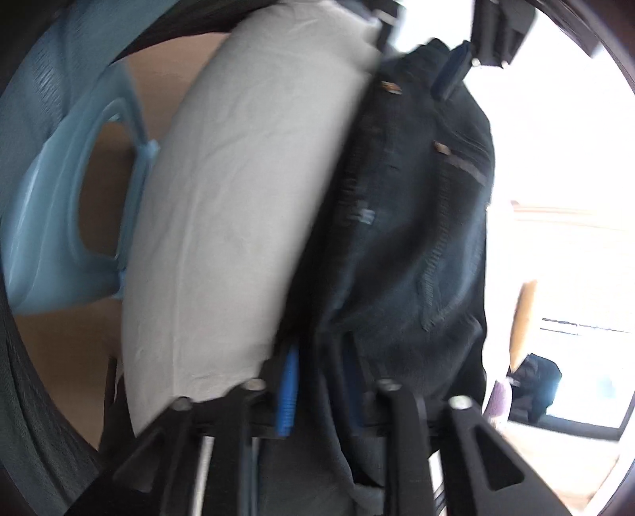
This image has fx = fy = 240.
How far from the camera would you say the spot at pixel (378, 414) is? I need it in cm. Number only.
6.8
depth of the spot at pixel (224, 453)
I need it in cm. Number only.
4.4
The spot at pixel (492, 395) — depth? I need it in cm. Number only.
69.9
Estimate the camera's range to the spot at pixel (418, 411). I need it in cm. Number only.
6.0
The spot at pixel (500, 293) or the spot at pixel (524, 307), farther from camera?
spot at pixel (524, 307)
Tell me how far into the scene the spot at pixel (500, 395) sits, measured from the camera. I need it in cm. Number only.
68.7
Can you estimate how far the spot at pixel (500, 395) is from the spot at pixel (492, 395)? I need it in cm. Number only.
4.1
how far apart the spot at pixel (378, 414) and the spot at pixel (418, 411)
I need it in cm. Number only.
1.4
